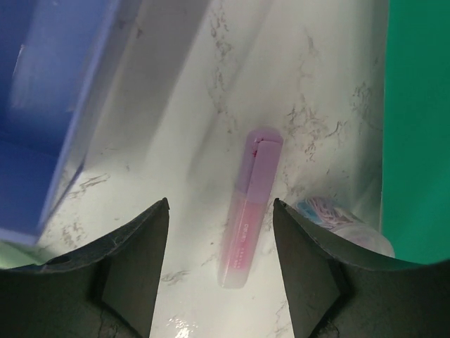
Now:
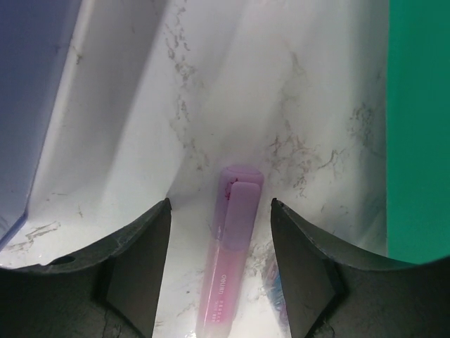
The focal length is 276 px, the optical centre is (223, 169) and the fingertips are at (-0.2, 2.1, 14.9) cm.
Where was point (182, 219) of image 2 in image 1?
[211, 176]
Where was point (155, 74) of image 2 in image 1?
[200, 49]
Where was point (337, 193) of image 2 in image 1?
[340, 159]
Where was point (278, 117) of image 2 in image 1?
[295, 91]
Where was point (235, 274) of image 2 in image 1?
[255, 224]
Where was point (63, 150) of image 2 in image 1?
[118, 112]
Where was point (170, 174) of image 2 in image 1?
[205, 135]
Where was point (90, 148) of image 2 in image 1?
[140, 112]
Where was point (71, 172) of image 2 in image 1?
[123, 131]
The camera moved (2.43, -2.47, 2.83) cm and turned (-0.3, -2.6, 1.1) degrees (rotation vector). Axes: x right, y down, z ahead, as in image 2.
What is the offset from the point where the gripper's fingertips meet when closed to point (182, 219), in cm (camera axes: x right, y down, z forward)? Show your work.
In image 1: (211, 176)
Lens distortion: small
With the camera's turn undone = (211, 176) rotated by (0.3, 2.6, -1.1) degrees = (224, 175)
Disparity in y = 175 − 219 = -44 px
Pixels from centre = 175 − 169 = 6 px
Depth = (focal length × move down − pixels from centre × move ahead) / disparity = (276 × (-2.47) − 6 × 2.83) / (-44) = (-681.72 − 16.98) / (-44) = -698.7 / (-44) = 15.9 cm
Right of the camera = (x − centre x) × depth / focal length = (182 − 223) × 15.9 / 276 = -2.4 cm
Down from the camera = (y − centre y) × depth / focal length = (219 − 169) × 15.9 / 276 = 2.9 cm
Offset = (right, down, depth) − fingertips = (-2.4, 2.9, 15.9) − (-0.2, 2.1, 14.9) = (-2.2, 0.8, 1.0) cm
Is that point where the fingertips would close? maybe
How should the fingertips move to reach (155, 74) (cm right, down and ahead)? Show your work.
In image 1: (200, 49)
Lens distortion: small
With the camera's turn undone = (200, 49) rotated by (0.3, 2.6, -1.1) degrees = (210, 48)
Disparity in x = 210 − 155 = 55 px
Pixels from centre = 210 − 223 = -13 px
Depth = (focal length × move right − pixels from centre × move ahead) / disparity = (276 × 2.43 − (-13) × 2.83) / 55 = (670.68 − (-36.79)) / 55 = 707.47 / 55 = 12.9 cm
Right of the camera = (x − centre x) × depth / focal length = (155 − 223) × 12.9 / 276 = -3.2 cm
Down from the camera = (y − centre y) × depth / focal length = (74 − 169) × 12.9 / 276 = -4.4 cm
Offset = (right, down, depth) − fingertips = (-3.2, -4.4, 12.9) − (-0.2, 2.1, 14.9) = (-3.0, -6.5, -2.0) cm
Is that point where the fingertips would close? no
